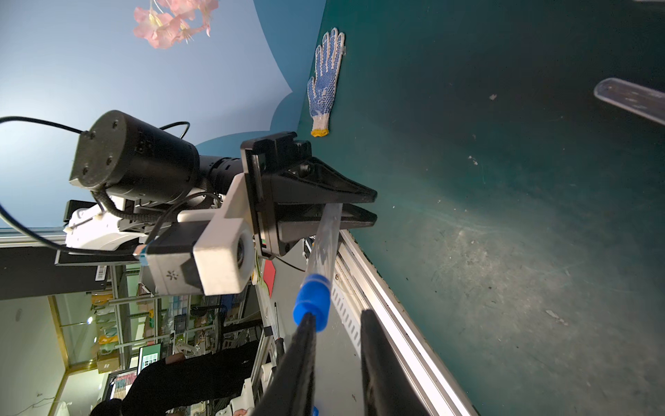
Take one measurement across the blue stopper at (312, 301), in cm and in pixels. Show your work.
Actual size ≈ 1.5 cm
Edges: (296, 297), (329, 306)
Size in pixels = √((329 - 296)² + (306 - 297)²) = 34 px
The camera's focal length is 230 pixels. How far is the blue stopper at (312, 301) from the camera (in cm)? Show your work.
Distance from the camera = focal length × actual size / size in pixels = 230 × 1.5 / 34 = 10.1 cm
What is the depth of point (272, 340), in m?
0.760
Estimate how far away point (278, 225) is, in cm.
19.1
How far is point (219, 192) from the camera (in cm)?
22.5
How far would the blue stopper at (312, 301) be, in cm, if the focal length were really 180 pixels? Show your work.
Distance from the camera = focal length × actual size / size in pixels = 180 × 1.5 / 34 = 7.9 cm
